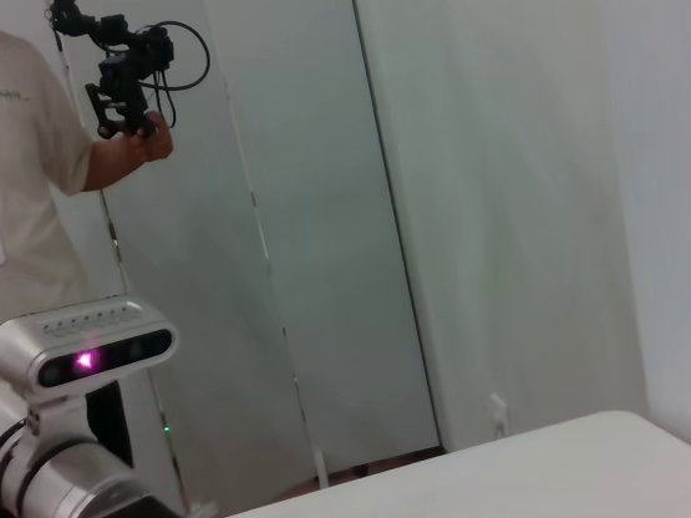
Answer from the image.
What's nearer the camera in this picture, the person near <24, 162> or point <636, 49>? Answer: point <636, 49>
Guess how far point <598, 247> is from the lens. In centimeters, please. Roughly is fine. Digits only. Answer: 110
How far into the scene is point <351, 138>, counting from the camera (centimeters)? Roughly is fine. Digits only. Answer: 191
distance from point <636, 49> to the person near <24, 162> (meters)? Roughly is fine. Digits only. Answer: 0.94
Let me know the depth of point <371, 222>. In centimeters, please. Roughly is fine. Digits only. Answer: 196
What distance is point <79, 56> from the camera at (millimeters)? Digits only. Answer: 1835
